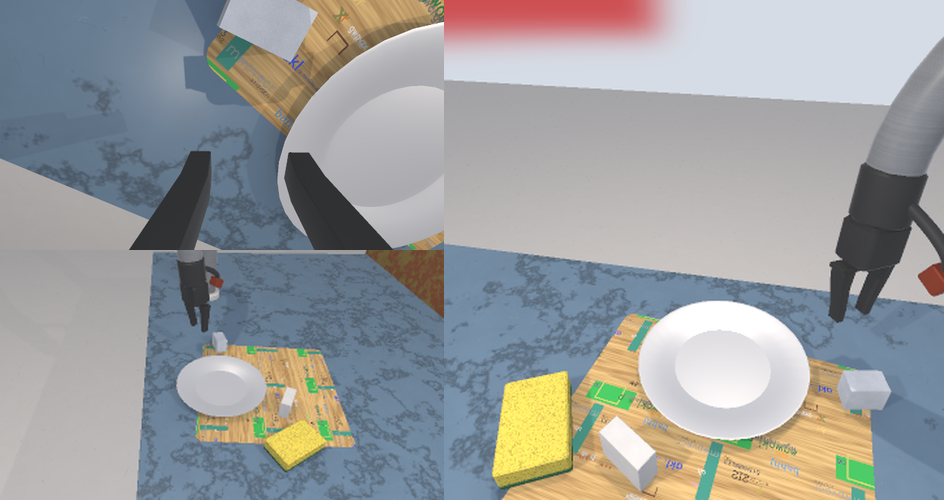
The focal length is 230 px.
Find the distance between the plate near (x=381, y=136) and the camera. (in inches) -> 8.3 in
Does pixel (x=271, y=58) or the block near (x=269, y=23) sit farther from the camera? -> pixel (x=271, y=58)
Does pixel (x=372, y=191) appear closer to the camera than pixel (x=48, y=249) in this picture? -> yes
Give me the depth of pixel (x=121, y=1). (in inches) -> 6.2 in
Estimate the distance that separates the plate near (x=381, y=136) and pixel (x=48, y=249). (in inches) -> 57.8 in
